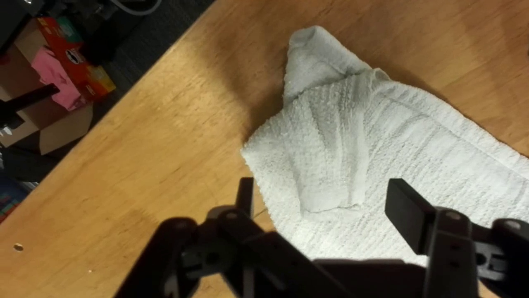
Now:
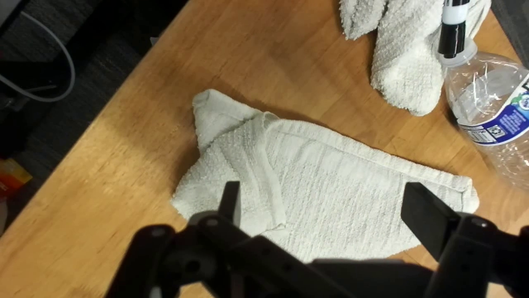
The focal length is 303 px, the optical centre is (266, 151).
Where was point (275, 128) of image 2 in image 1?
[382, 91]
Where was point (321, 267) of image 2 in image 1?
on the gripper
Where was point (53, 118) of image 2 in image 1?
[139, 34]
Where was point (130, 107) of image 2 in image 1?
[216, 34]
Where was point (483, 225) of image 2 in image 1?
on the gripper
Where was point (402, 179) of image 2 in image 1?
[525, 187]
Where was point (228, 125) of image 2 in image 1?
[325, 76]
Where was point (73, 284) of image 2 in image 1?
[133, 206]
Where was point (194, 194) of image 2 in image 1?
[268, 149]
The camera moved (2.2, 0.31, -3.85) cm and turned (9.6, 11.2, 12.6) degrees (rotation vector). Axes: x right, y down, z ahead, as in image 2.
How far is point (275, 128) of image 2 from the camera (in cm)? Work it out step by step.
In image 1: (382, 91)
Lens distortion: small
Corrected for the turn = (382, 91) rotated by (-9.6, -11.2, -12.6) degrees = (307, 128)
Shift in x = 307 − 275 = 32 px
Pixels from centre = 307 − 266 = 41 px
Depth = (focal length × move right − pixels from centre × move ahead) ÷ shift = (303 × 2.2 − 41 × (-3.85)) ÷ 32 = (666.6 − (-157.85)) ÷ 32 = 824.45 ÷ 32 = 25.8 cm
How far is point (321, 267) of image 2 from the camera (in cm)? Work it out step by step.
In image 1: it moves with the camera, so can't triangulate
Depth ≈ 9.2 cm
